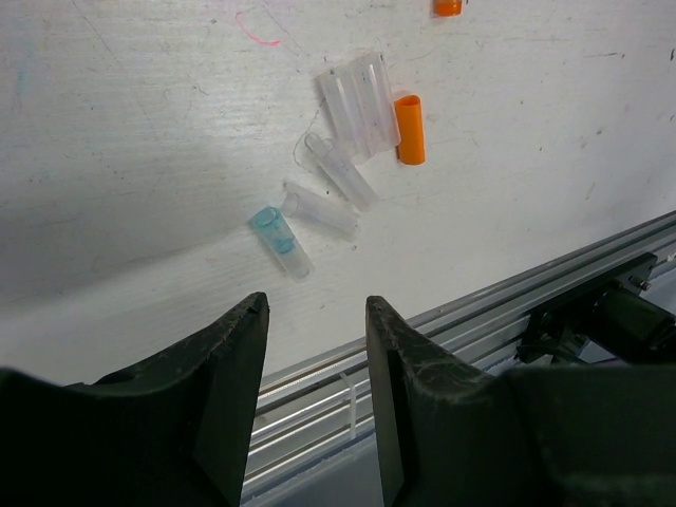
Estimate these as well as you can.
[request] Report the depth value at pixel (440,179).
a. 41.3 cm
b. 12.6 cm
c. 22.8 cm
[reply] c.
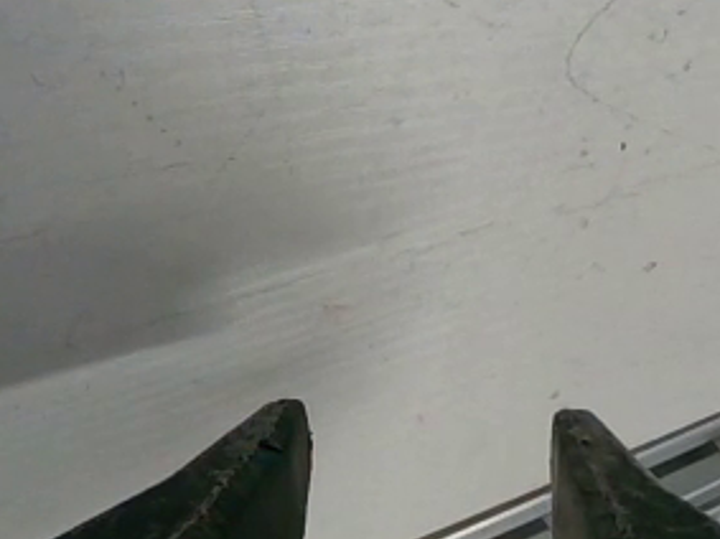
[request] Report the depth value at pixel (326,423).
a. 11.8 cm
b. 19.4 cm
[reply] b.
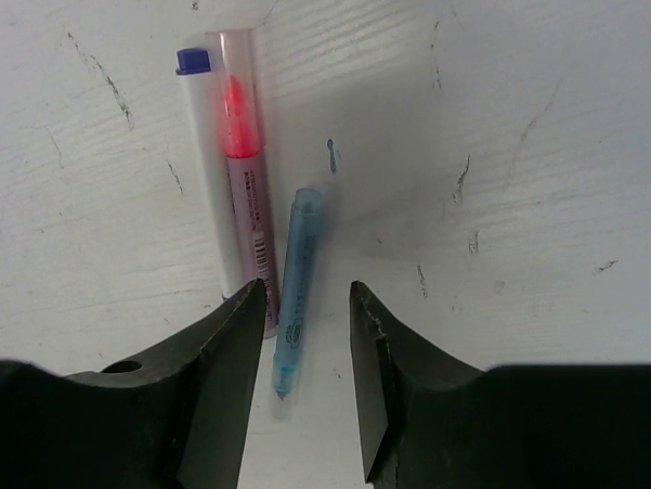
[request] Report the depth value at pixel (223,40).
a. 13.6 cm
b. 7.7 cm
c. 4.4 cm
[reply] a.
